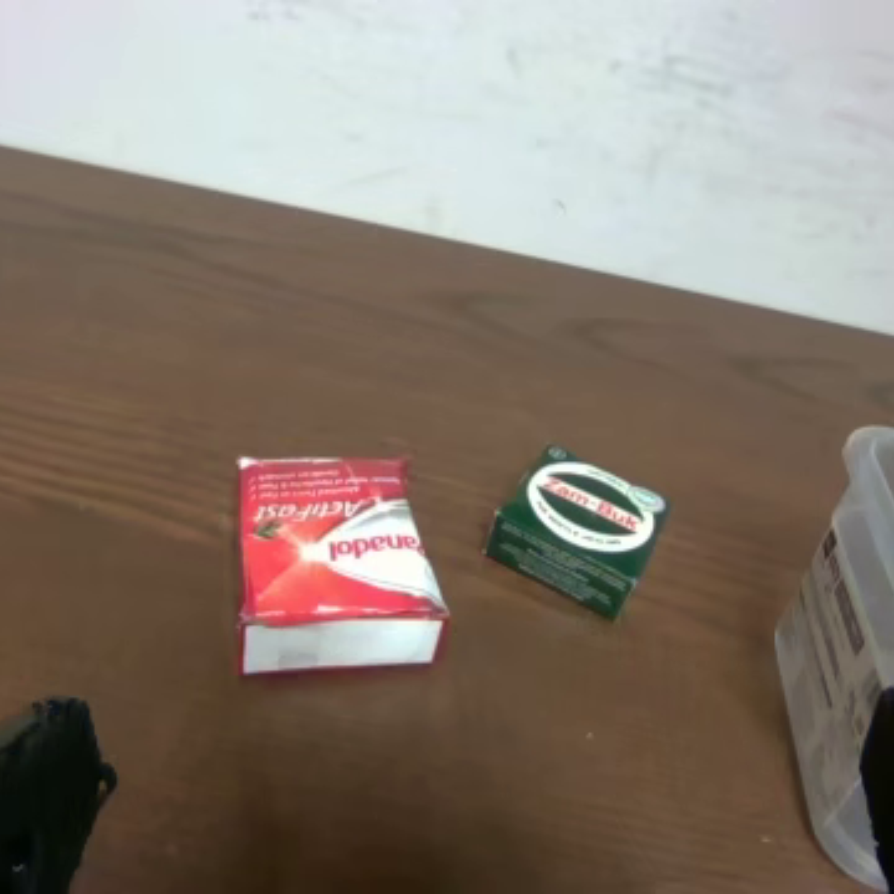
1. How far across, left or right, is the red packet from the jaws?
3.9 cm to the left.
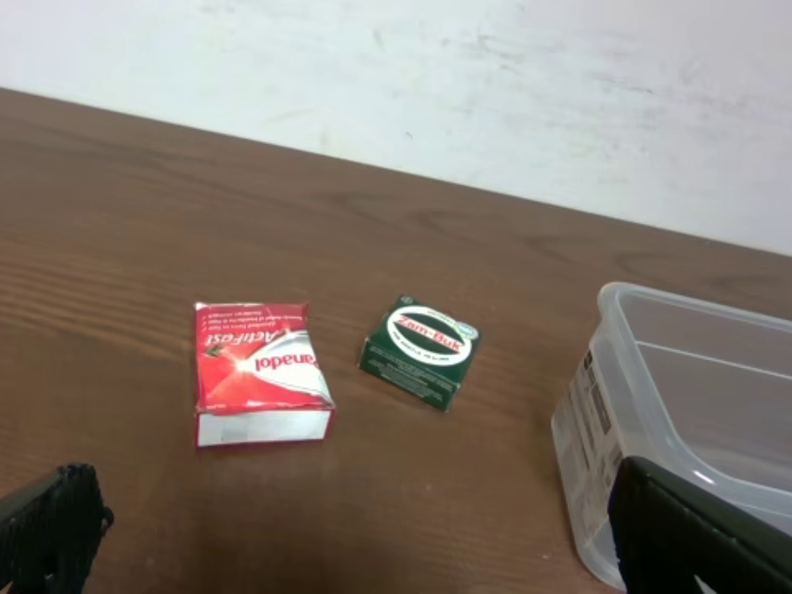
2. How far across, left or right, is the red packet from the jaws?
3.9 cm to the left.
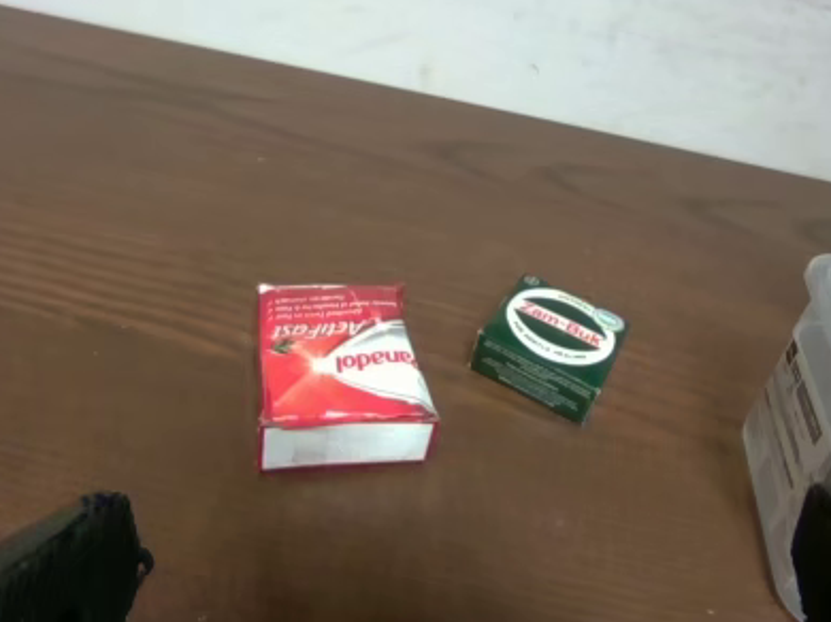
3. How far across, left or right, is the red packet from the jaws?
3.9 cm to the left.
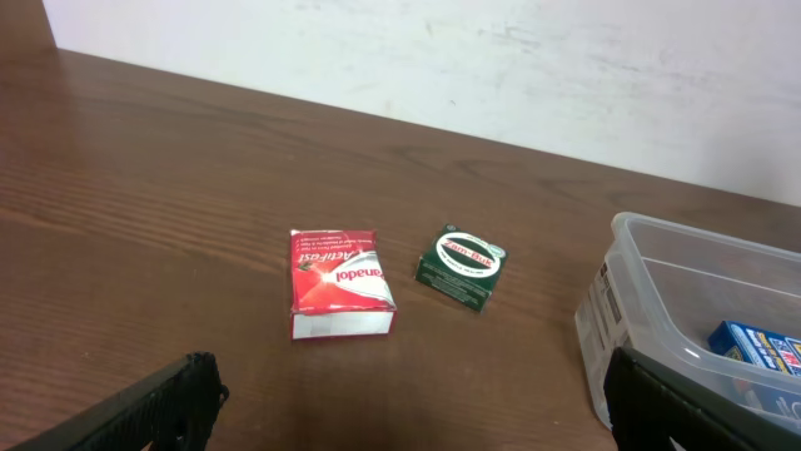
4. How far across, left or right, is the red packet from the jaws?
3.9 cm to the left.
